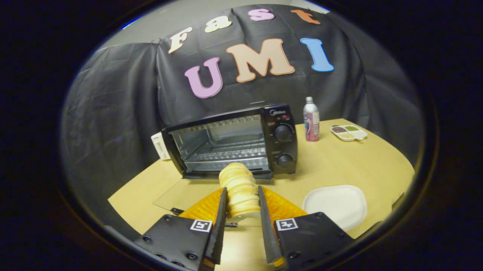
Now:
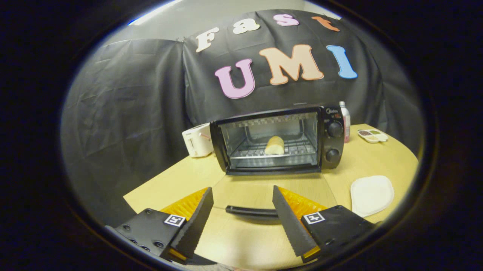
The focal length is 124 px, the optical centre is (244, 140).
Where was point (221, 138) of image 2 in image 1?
[174, 144]
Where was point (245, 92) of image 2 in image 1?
[213, 91]
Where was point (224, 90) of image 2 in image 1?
[194, 90]
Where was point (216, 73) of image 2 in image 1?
[185, 74]
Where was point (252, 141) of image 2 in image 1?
[215, 142]
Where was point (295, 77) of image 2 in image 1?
[263, 73]
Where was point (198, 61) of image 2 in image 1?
[170, 62]
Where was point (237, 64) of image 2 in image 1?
[205, 63]
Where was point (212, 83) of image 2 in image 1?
[182, 84]
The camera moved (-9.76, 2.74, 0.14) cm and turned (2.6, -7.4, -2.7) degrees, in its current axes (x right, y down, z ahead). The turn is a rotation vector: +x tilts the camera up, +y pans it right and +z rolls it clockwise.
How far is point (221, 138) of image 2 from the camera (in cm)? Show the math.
In image 1: (174, 144)
Lens distortion: too large to triangulate
Depth by eye ≈ 33.2 cm
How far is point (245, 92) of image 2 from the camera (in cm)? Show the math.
In image 1: (213, 91)
Lens distortion: too large to triangulate
Depth by eye ≈ 74.9 cm
